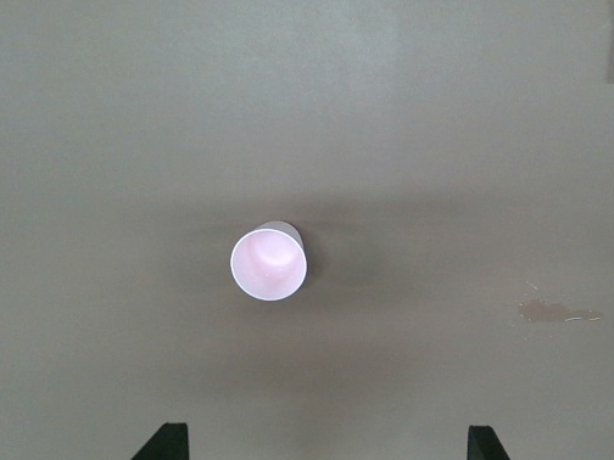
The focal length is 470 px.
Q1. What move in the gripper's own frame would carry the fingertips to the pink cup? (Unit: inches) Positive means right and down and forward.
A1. -3.8, -0.8, 15.2

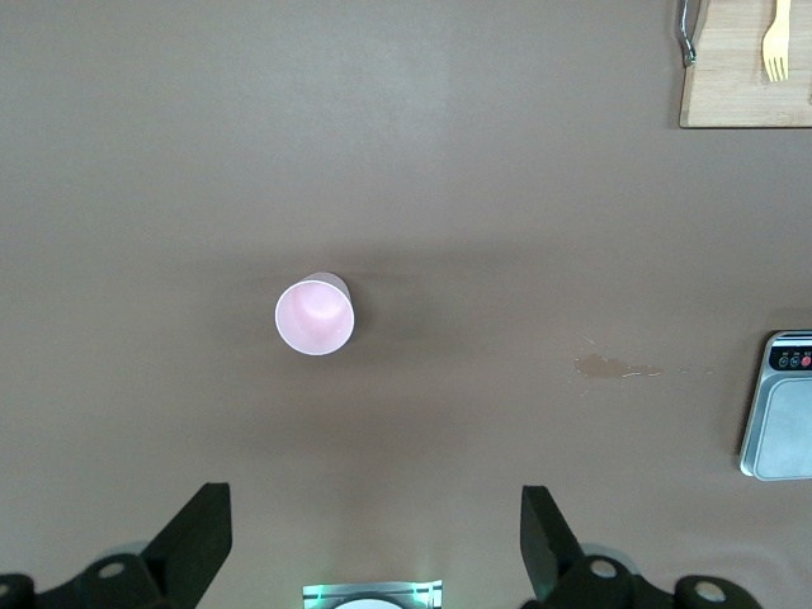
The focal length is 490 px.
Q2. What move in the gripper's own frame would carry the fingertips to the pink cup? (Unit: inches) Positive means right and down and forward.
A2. -3.8, -1.1, 15.3

